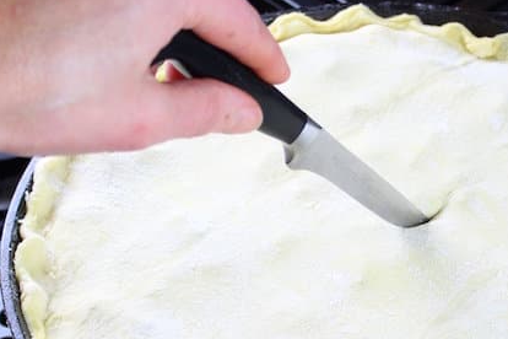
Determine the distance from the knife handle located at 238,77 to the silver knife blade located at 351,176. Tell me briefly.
Approximately 9.2 centimeters.
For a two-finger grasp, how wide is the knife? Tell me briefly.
2.0 centimeters wide.
